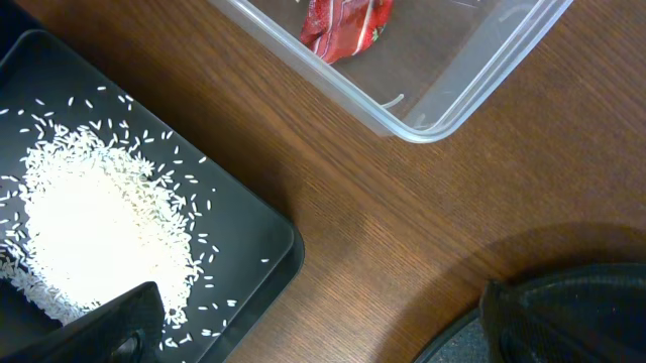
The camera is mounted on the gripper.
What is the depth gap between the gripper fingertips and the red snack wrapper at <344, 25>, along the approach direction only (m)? Something like 0.169 m.
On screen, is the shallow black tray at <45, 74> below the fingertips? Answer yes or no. No.
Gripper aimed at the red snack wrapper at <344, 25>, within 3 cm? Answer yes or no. No.
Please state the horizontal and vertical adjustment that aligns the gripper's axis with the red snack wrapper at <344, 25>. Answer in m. Move 0.014 m to the right and 0.070 m up.
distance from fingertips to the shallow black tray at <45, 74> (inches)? 10.6 in from the fingertips.
